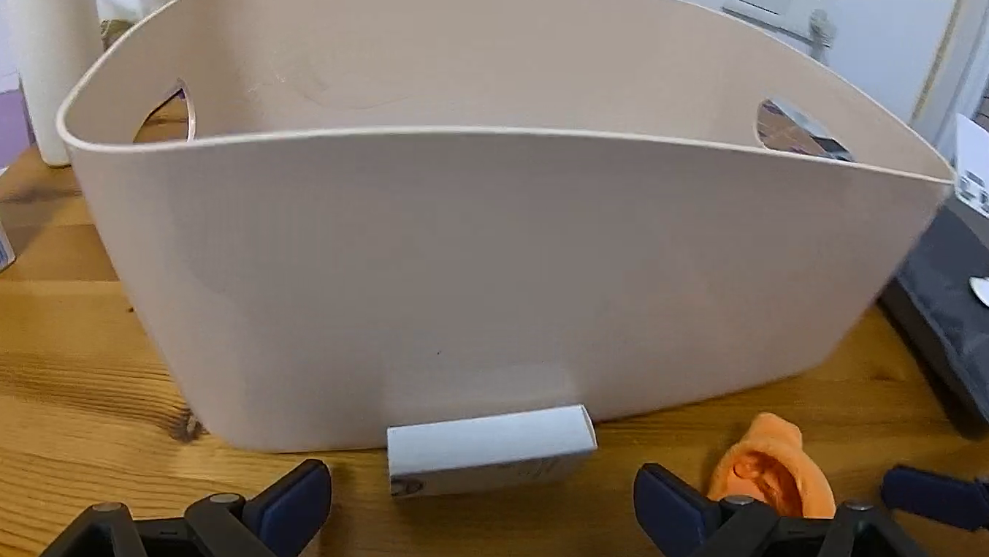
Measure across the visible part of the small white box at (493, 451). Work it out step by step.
True span: about 5.8 cm
Edges: (388, 465), (596, 439)
Span in pixels = sqrt((596 - 388)^2 + (465 - 439)^2) = 210 px
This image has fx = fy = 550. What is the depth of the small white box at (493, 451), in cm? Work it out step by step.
Depth = focal length * true span / span in pixels = 550 * 5.8 / 210 = 15.2 cm
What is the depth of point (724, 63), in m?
0.269
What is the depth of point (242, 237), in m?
0.093
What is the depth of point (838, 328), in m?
0.182
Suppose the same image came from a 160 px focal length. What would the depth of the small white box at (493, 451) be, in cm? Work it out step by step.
Depth = focal length * true span / span in pixels = 160 * 5.8 / 210 = 4.4 cm
